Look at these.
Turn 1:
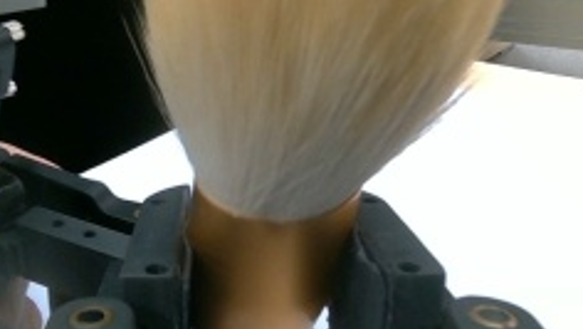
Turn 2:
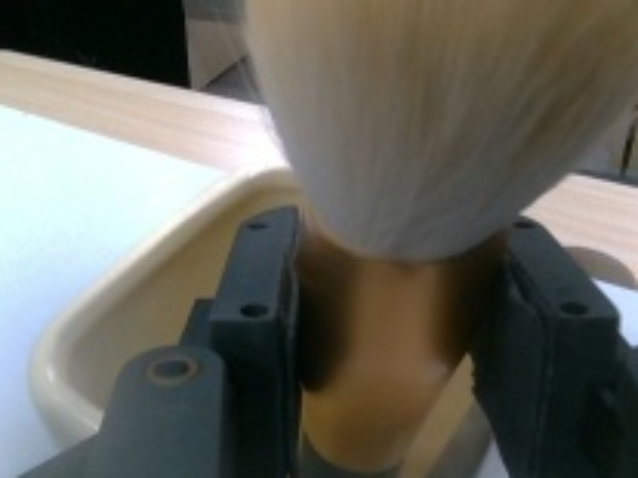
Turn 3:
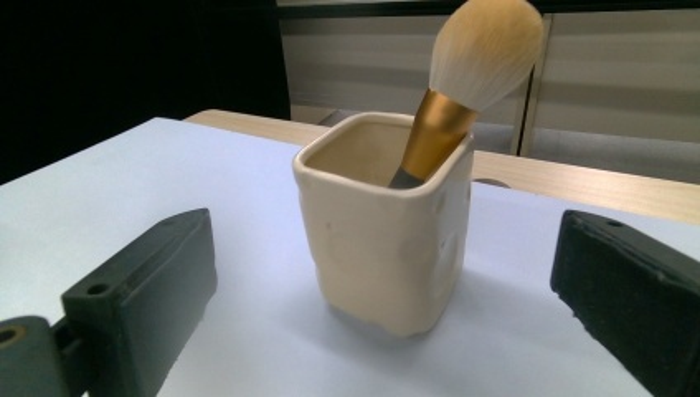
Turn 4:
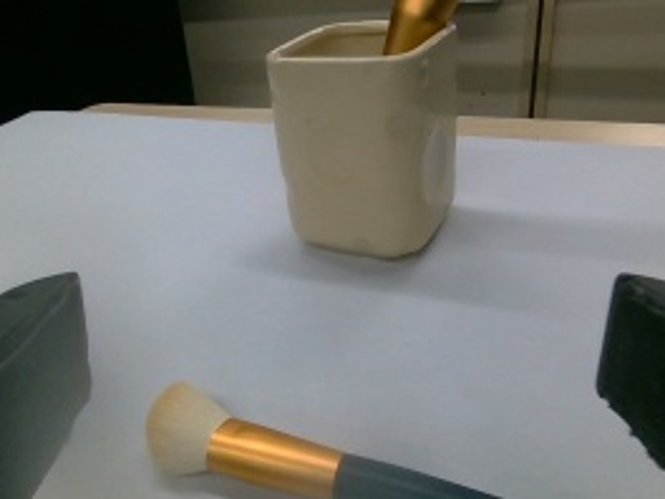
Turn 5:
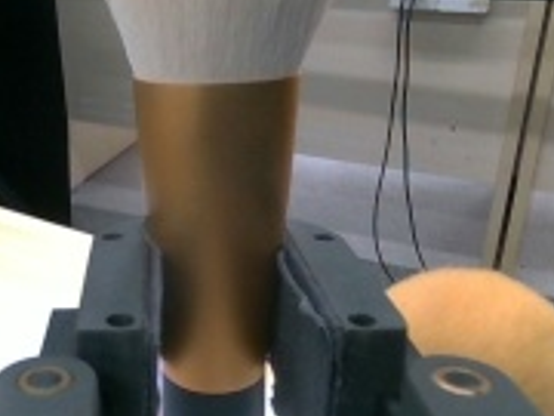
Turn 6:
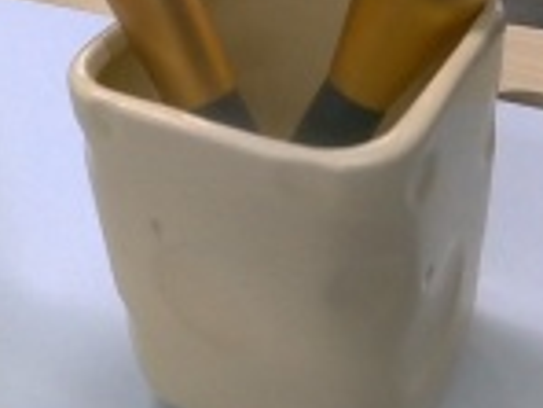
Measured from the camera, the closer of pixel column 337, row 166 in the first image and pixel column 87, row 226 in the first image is pixel column 337, row 166 in the first image.
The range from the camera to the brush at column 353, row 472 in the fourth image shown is 17.5 cm.
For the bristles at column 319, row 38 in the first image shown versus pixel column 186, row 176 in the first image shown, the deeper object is pixel column 186, row 176 in the first image shown.
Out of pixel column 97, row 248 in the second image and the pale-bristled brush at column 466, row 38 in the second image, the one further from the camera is pixel column 97, row 248 in the second image.
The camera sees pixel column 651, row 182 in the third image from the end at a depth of 34.8 cm.
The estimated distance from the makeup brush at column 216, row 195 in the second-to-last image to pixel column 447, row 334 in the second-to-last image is 7.9 cm.
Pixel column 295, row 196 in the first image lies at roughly 7.4 cm from the camera.
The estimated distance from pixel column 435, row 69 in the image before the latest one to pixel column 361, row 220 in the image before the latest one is 38.5 cm.
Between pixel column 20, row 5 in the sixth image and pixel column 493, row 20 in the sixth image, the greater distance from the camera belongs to pixel column 20, row 5 in the sixth image.
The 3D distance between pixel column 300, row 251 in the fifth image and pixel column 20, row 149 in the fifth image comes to 147.7 cm.
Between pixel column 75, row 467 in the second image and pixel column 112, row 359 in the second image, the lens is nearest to pixel column 75, row 467 in the second image.
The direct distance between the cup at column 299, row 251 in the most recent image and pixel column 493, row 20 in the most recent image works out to 6.9 cm.
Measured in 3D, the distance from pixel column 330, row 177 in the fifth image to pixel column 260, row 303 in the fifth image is 147.9 cm.
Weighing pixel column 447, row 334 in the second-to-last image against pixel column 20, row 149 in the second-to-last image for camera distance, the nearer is pixel column 447, row 334 in the second-to-last image.
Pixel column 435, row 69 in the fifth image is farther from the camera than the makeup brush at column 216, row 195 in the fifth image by 128.1 cm.
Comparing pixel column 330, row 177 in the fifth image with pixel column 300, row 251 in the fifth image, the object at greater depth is pixel column 330, row 177 in the fifth image.
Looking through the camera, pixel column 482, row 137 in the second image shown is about 6.6 cm away.
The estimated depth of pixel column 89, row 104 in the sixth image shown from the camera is 16.5 cm.
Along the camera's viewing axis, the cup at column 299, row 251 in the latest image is 15.7 cm out.
